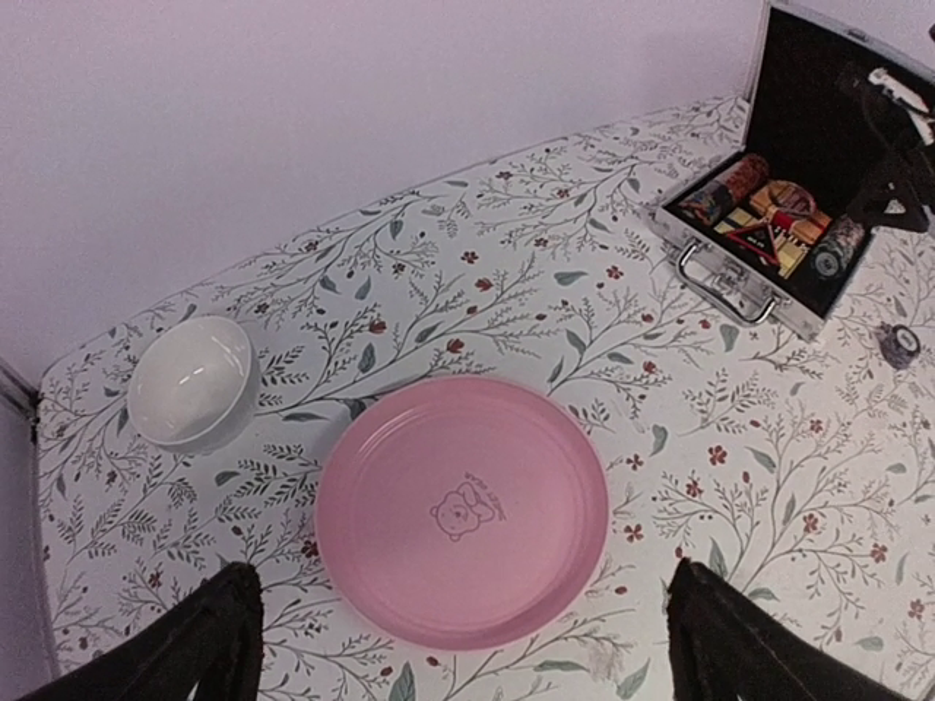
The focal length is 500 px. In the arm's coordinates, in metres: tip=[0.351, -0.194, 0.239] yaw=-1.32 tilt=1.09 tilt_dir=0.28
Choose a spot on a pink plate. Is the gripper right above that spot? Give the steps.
Pink plate: at (462, 514)
Going straight down, the gripper lands at: (485, 643)
Error right in the image ≈ -0.016 m
Error up in the image ≈ 0.091 m
Image right, in the arm's axes = (cos(yaw), sin(yaw)) = (cos(-1.32), sin(-1.32)) = (0.248, -0.969)
Image up, in the arm's axes = (-sin(yaw), cos(yaw)) = (0.969, 0.248)
Move = error right * image right + error up * image up = -0.016 * (0.248, -0.969) + 0.091 * (0.969, 0.248) = (0.084, 0.038) m
New position = tip + move = (0.351, -0.194) + (0.084, 0.038) = (0.435, -0.156) m
Length of the move = sqrt(0.084^2 + 0.038^2) = 0.092 m
Lined up (within 0.02 m)? 0.092 >= 0.02, so no
